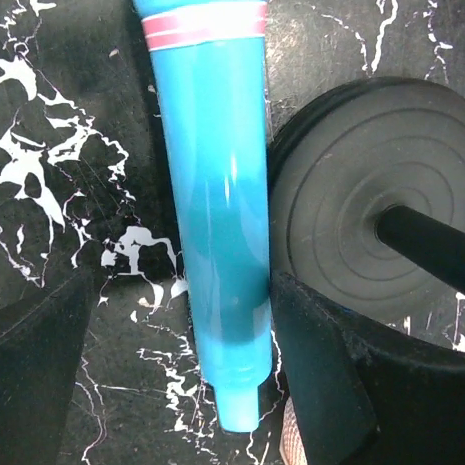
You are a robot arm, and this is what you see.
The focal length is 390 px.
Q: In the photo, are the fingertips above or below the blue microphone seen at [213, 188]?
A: Below.
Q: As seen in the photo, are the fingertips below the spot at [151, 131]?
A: Yes.
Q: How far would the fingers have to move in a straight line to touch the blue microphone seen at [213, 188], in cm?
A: 4.1 centimeters.
